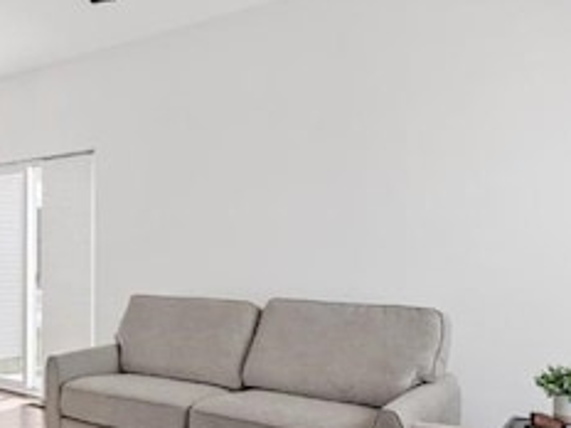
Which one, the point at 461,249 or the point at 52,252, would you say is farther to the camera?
the point at 52,252

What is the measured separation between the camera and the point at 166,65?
15.3 feet

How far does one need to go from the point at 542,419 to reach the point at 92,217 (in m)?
3.21

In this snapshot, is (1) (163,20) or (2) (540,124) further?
(1) (163,20)

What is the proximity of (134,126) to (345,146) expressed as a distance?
155 cm

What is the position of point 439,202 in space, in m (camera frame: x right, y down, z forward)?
(0.72, -0.04, 3.86)

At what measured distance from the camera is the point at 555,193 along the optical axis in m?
3.63

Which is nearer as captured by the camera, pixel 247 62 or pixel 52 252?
pixel 247 62

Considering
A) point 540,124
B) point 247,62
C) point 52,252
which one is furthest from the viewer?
point 52,252

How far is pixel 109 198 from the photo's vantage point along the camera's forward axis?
4.85m

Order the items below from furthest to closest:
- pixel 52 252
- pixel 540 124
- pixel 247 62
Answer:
1. pixel 52 252
2. pixel 247 62
3. pixel 540 124

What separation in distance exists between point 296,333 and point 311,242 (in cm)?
61

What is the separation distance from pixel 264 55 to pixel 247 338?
1.72m

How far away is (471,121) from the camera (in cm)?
382

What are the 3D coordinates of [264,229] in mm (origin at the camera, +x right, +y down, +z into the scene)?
(-160, 103, 4281)

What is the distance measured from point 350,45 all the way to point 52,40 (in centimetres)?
203

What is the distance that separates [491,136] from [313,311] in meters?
1.20

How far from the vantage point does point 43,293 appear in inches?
208

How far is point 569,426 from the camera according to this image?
3.05m

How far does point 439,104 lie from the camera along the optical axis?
3892mm

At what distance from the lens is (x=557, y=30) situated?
145 inches

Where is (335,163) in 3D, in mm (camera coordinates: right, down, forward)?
(234, -275, 4108)

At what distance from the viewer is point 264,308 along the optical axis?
4.02 metres
